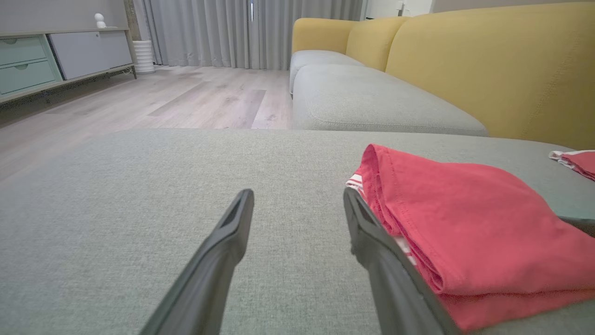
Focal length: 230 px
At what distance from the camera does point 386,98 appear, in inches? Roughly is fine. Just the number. 27
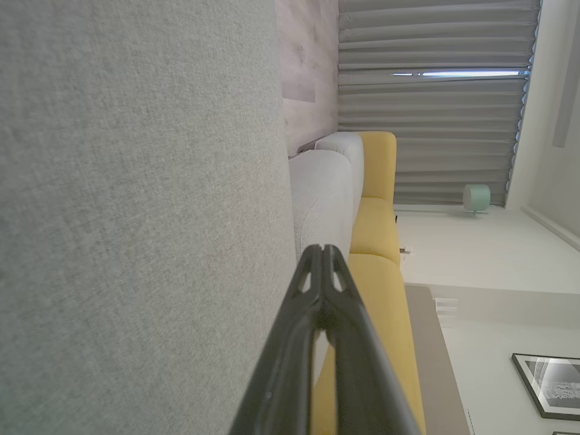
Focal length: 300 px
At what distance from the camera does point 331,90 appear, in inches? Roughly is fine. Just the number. 114
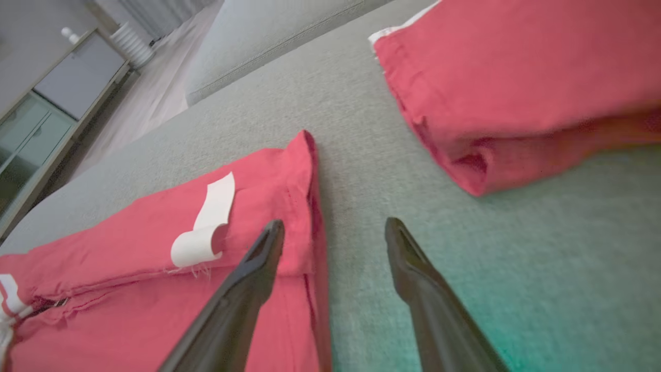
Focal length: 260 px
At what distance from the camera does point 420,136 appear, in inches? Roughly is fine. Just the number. 5
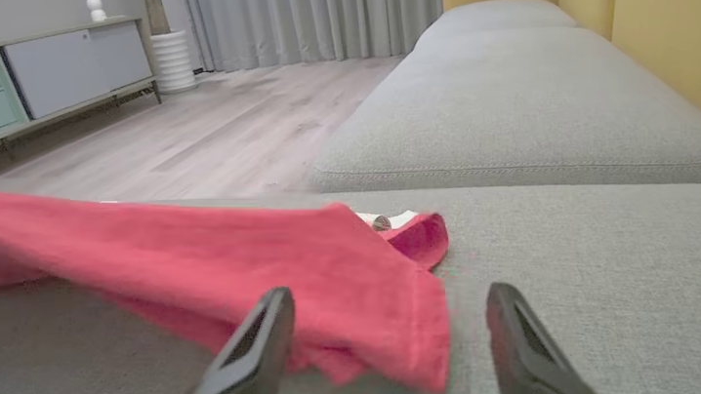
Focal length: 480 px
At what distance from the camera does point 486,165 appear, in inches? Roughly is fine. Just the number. 22
